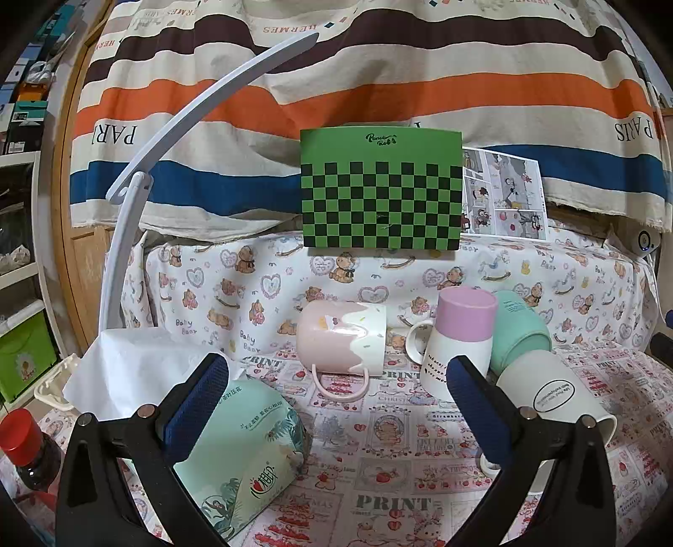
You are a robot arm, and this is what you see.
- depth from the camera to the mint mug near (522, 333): 0.213 meters.
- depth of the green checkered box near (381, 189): 0.251 meters.
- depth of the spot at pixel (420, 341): 0.304 meters.
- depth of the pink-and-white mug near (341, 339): 0.252 meters.
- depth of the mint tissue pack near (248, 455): 0.137 meters.
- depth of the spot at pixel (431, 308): 0.305 meters.
